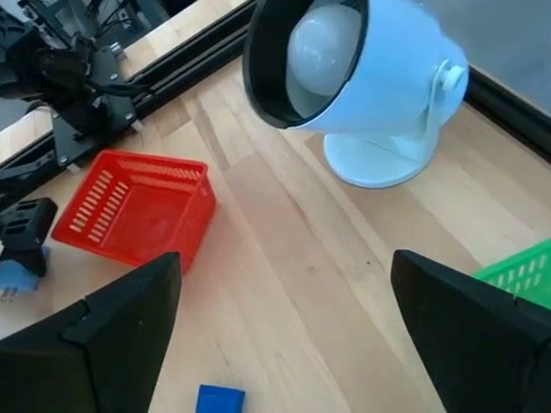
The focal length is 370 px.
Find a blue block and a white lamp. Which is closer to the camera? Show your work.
Blue block: pixel (225, 396), depth ~ 28.8 cm
White lamp: pixel (367, 75), depth ~ 21.2 cm
Comparison: 21.2 < 28.8
Closer to the camera: white lamp
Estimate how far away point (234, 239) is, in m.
0.373
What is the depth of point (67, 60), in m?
0.427
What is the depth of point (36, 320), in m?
0.412
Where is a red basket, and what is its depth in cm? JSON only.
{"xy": [138, 212], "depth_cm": 43.4}
